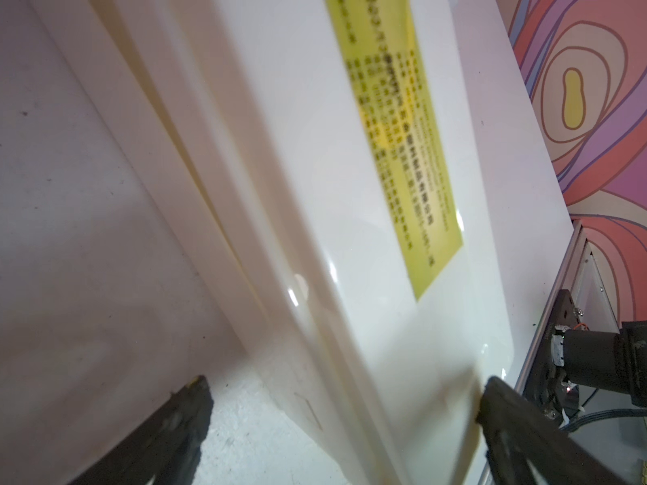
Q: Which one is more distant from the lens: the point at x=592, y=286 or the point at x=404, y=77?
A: point at x=592, y=286
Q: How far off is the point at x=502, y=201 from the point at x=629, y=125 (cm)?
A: 31
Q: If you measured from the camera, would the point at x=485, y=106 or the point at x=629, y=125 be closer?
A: point at x=485, y=106
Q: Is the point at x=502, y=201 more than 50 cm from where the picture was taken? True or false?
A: False.
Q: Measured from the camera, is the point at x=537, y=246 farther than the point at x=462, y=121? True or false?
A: True.
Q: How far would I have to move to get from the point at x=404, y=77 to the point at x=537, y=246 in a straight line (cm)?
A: 42
